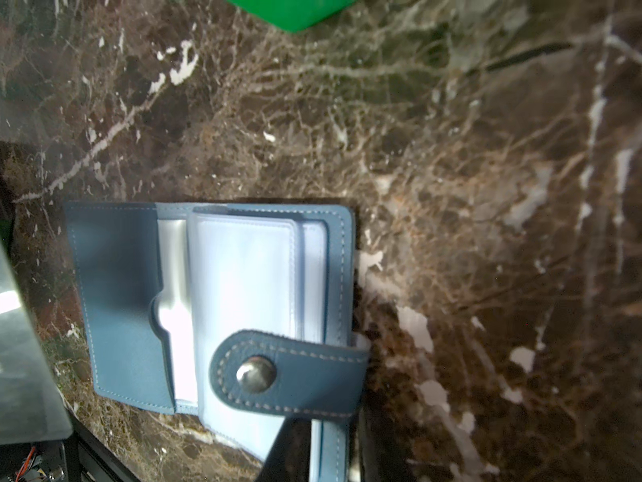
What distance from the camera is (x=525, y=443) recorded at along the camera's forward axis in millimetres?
69

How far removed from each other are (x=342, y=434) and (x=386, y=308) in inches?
1.83

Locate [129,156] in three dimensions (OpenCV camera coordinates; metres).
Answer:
(-0.108, -0.045, 0.161)

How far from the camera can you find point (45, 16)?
7.85 inches

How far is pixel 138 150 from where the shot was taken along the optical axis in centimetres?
15.5

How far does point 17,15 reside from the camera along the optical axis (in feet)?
0.74

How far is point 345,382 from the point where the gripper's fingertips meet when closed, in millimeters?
21

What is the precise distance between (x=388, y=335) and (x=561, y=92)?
0.244 ft

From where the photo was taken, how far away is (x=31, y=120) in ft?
0.77

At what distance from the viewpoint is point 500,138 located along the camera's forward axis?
0.220ft

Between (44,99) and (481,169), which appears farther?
(44,99)

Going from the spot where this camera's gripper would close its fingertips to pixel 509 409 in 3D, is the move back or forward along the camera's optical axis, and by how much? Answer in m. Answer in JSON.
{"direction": "back", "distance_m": 0.022}

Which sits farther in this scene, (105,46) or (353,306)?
(105,46)

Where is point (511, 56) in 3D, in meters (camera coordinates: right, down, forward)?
(0.046, -0.042, 0.065)

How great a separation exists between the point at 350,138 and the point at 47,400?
0.13m

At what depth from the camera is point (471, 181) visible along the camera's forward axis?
71 millimetres

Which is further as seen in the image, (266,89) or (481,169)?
(266,89)

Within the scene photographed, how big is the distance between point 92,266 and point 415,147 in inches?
6.18

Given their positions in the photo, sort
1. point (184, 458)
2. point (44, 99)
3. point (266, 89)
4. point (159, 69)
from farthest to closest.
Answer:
1. point (44, 99)
2. point (184, 458)
3. point (159, 69)
4. point (266, 89)

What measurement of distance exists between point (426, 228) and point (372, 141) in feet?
0.10

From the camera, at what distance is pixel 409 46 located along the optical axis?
0.08 metres

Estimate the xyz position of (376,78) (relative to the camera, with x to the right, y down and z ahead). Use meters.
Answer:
(0.017, -0.046, 0.082)

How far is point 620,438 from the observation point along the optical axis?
0.192 feet

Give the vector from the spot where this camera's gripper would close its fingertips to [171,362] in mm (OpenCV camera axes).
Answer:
(-76, 2, 42)

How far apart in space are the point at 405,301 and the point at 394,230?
2.1 cm

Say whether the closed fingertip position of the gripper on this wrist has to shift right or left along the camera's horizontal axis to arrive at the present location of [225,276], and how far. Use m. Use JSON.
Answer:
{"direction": "left", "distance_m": 0.040}

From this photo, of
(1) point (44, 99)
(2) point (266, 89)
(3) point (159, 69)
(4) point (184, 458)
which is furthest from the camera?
(1) point (44, 99)
